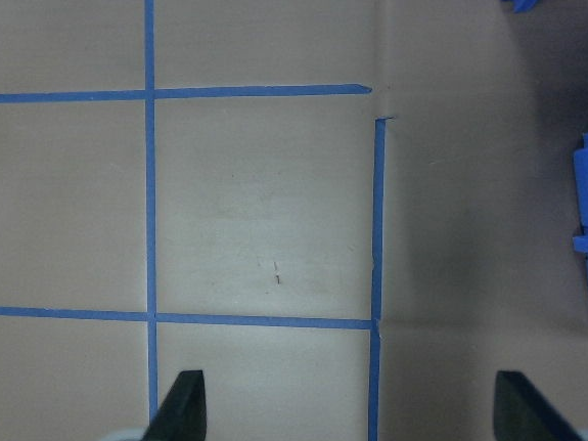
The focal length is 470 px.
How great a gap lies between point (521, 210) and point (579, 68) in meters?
0.14

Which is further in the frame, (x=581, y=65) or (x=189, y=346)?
(x=189, y=346)

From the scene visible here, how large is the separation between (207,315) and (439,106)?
12.49 inches

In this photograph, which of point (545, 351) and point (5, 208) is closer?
point (545, 351)

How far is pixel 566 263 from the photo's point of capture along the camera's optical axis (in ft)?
1.47

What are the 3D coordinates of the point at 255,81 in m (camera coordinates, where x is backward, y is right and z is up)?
(-0.483, -0.039, 0.141)

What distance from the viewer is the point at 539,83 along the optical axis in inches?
17.52

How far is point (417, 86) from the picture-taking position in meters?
0.46

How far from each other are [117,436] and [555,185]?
20.79 inches

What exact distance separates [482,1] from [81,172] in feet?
1.45

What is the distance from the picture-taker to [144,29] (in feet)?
1.63

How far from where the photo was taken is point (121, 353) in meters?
0.52

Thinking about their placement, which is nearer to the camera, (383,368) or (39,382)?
(383,368)

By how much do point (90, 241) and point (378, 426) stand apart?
1.190 feet

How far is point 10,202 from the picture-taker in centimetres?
52.8

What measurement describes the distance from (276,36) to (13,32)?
0.29 meters

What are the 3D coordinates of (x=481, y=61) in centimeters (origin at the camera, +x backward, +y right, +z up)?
(-45.2, 17.9, 15.1)

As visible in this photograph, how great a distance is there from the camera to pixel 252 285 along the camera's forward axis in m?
0.49

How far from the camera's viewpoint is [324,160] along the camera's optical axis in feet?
1.56

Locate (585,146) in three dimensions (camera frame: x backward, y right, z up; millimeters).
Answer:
(-437, 271, 69)

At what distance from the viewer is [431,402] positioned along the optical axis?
47.3 centimetres
